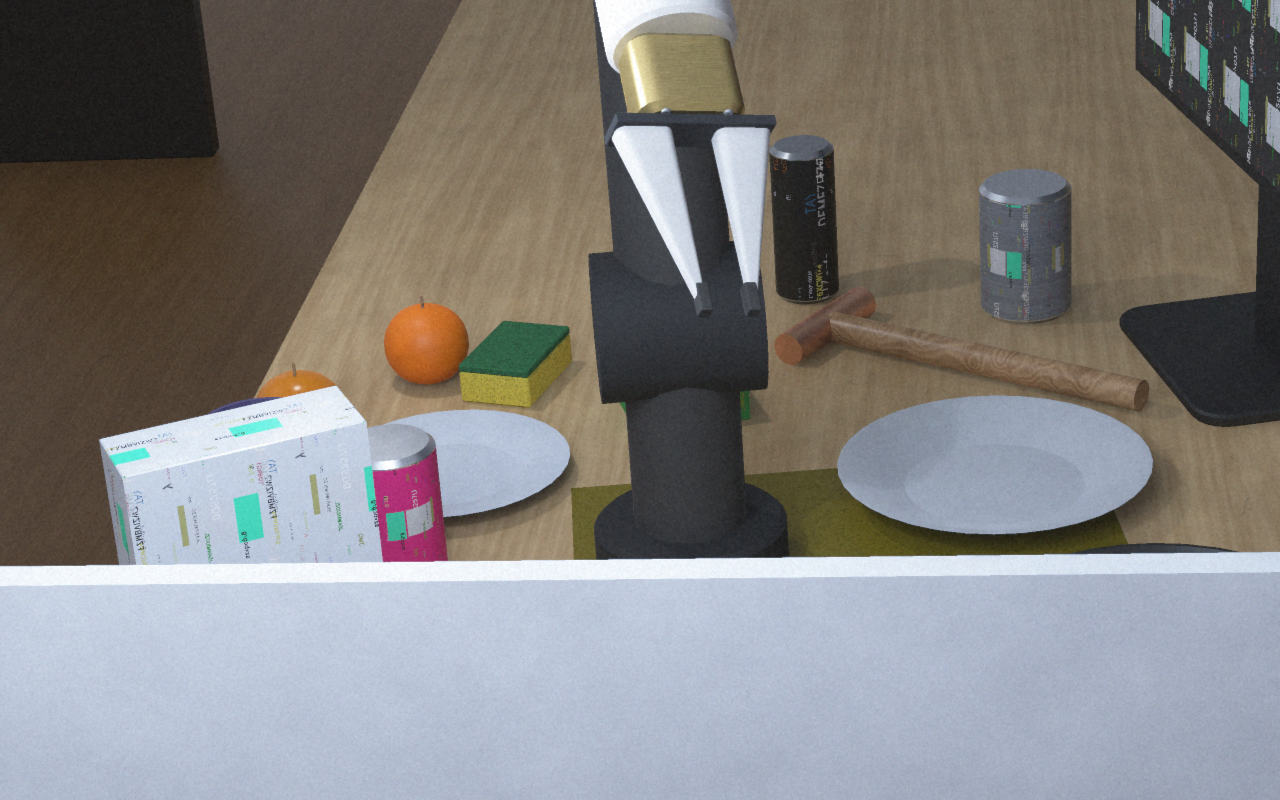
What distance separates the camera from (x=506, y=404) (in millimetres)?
2222

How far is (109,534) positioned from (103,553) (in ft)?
0.177

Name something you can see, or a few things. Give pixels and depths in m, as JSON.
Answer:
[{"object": "plate", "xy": [995, 464], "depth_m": 2.064}, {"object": "can", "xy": [804, 219], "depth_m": 2.334}]

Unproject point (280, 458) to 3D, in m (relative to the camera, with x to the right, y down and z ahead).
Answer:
(-0.213, 0.035, 1.676)

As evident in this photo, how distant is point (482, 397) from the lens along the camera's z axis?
222.7 cm

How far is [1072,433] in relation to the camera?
2.084 metres

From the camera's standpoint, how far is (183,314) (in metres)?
4.435

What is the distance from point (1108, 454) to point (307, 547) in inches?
25.25

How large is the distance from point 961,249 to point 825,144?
0.647 feet

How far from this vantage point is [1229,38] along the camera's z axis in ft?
7.132

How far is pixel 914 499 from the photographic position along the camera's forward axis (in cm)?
202.2

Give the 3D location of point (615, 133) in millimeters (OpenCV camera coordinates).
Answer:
(-12, -136, 1442)

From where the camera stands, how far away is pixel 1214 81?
222.0cm

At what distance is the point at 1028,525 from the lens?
1961mm

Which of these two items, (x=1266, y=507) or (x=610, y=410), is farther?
(x=610, y=410)

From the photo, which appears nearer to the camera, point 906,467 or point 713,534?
point 713,534

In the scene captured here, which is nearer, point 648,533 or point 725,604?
point 725,604

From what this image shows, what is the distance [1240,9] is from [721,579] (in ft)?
3.167
